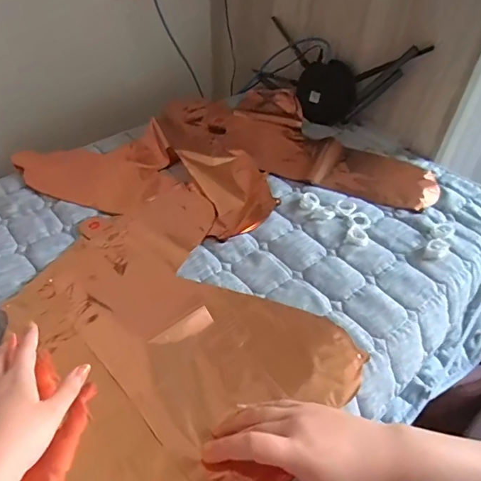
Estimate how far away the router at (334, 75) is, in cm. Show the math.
Endpoints: (271, 19), (434, 48)
True span ≈ 30.9 cm
Span in the image = √((434 - 271)² + (48 - 19)²) = 166 px
Focal length ≈ 420 px
Depth = focal length × true span / span in the image = 420 × 30.9 / 166 = 78.2 cm
